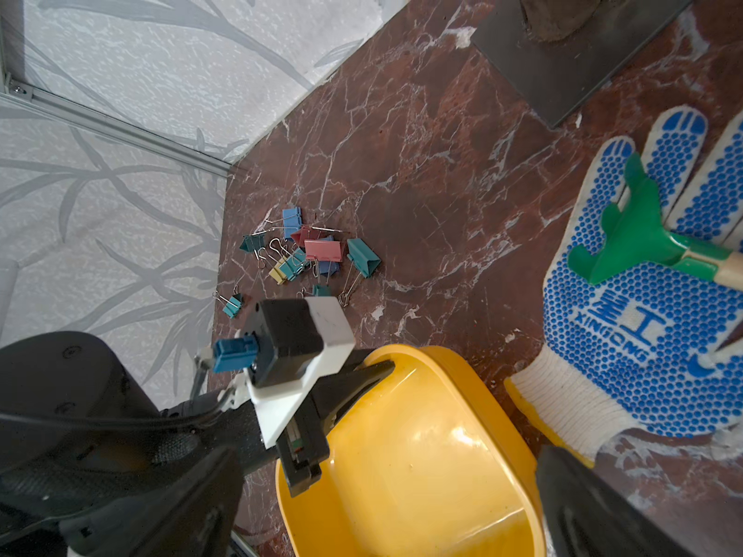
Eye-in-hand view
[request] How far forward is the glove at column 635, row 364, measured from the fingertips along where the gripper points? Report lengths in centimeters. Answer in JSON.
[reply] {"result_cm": 9.5}
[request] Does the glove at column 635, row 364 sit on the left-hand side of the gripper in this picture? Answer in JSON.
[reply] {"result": false}
